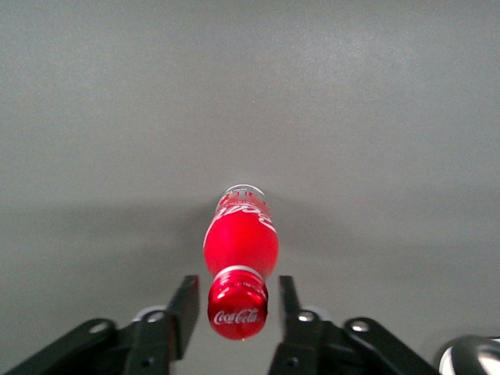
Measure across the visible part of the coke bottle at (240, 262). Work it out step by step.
True size ≈ 4.0 cm
Endpoints: (205, 262), (276, 262)
Apparent size = 276 − 205 = 71 px
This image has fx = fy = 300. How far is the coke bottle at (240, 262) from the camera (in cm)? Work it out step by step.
Distance from the camera = focal length × true size ÷ apparent size = 300 × 4.0 ÷ 71 = 16.9 cm
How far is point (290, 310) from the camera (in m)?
0.11
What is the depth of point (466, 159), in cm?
31.0
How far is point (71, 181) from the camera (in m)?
0.30
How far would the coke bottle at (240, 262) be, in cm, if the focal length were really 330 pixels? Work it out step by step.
Distance from the camera = focal length × true size ÷ apparent size = 330 × 4.0 ÷ 71 = 18.6 cm
